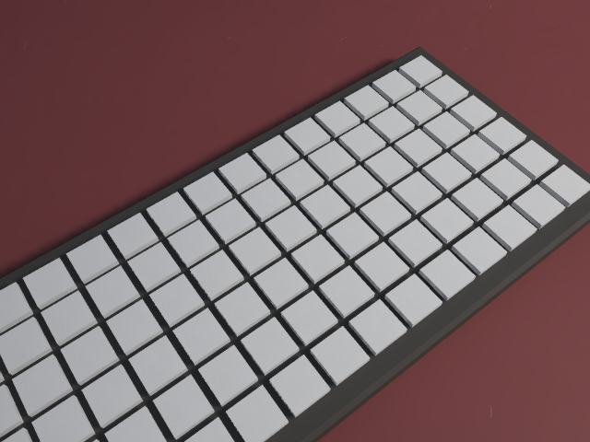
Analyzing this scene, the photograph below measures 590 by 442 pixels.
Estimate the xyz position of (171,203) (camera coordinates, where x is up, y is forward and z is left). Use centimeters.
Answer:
(0.8, 24.3, 5.5)

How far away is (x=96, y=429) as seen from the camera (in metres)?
0.193

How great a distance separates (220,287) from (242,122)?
10.8 centimetres

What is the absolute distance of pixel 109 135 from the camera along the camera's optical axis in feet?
0.945

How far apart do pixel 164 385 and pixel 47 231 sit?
0.104 metres

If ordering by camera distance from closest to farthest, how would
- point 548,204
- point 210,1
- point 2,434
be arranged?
point 2,434
point 548,204
point 210,1

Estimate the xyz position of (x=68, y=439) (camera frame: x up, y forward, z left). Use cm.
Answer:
(-7.6, 18.9, 7.9)

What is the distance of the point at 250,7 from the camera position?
0.346 metres

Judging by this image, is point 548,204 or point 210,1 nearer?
point 548,204

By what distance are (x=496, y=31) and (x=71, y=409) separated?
30.5cm

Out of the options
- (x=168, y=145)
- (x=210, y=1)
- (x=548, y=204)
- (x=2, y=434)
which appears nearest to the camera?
(x=2, y=434)

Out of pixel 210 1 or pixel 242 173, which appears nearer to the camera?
pixel 242 173

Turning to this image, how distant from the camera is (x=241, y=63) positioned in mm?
318

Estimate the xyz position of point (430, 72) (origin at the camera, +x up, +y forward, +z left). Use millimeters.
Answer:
(79, 288, -72)

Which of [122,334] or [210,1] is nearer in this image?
[122,334]

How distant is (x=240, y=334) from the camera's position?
0.212 m

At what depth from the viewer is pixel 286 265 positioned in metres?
0.225

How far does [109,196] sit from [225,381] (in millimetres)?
118

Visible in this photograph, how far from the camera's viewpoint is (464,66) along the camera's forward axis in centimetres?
31.5

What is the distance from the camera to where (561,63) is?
0.316 meters

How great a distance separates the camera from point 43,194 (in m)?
0.267

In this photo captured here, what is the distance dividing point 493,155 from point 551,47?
114 millimetres

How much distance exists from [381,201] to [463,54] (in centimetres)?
13.3
